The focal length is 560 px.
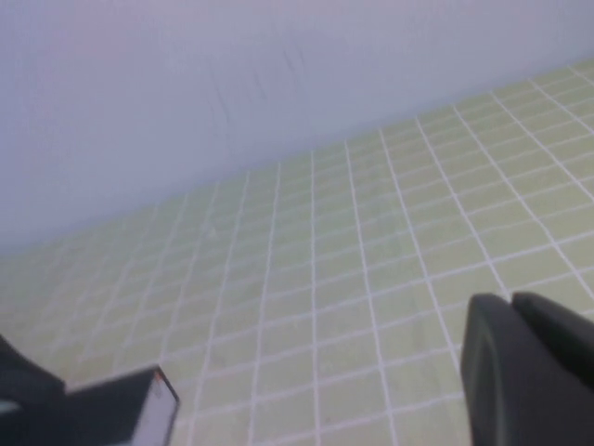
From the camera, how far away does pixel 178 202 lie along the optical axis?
0.833 m

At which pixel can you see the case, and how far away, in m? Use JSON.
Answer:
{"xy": [126, 409], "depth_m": 0.403}

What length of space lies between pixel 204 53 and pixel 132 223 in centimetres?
27.2

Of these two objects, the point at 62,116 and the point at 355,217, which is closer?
the point at 355,217

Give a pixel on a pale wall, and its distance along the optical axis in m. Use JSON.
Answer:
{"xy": [233, 85], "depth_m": 0.739}

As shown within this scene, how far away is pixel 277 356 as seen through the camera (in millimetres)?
456

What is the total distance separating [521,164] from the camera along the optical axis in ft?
1.860

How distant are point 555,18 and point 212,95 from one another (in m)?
0.433

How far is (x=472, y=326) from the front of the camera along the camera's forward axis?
0.375 feet

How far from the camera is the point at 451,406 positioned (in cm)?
35.4

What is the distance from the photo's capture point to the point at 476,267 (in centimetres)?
45.8

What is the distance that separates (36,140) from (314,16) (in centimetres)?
43.2

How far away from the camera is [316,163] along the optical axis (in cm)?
76.0

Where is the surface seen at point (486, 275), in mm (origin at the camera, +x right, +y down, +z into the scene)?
(151, 32, 446)

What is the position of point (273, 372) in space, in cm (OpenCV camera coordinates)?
(-1.7, 10.7, 44.2)

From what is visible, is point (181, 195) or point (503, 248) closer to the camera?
point (503, 248)

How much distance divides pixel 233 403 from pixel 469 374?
13.34 inches

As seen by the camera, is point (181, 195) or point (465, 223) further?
point (181, 195)

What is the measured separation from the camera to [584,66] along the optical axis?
70.3cm
